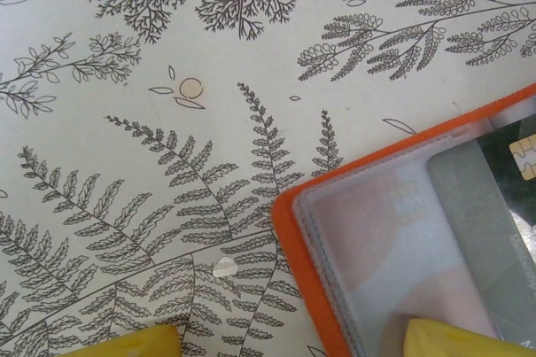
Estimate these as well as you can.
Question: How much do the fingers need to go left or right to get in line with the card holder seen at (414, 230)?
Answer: Estimate: 3.5 centimetres right.

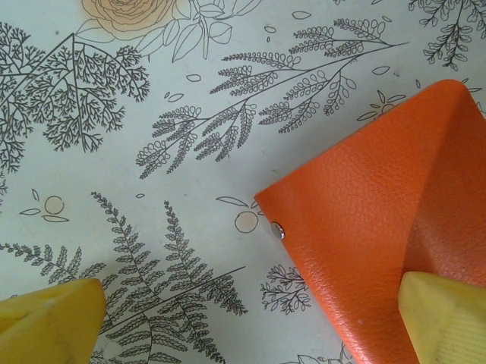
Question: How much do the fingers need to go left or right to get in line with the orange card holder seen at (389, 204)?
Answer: Estimate: 4.3 centimetres right.

